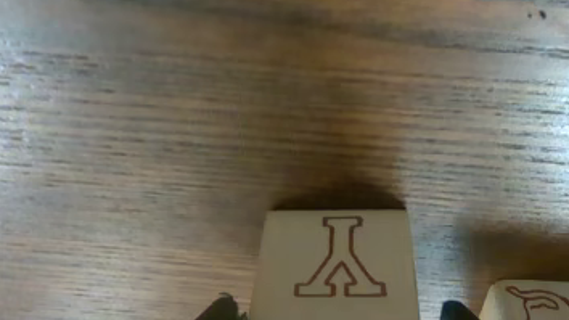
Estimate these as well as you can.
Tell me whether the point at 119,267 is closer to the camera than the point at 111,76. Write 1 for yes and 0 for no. 0
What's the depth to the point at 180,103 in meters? About 0.10 m from the camera.
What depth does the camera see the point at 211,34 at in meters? Depth: 0.09 m.
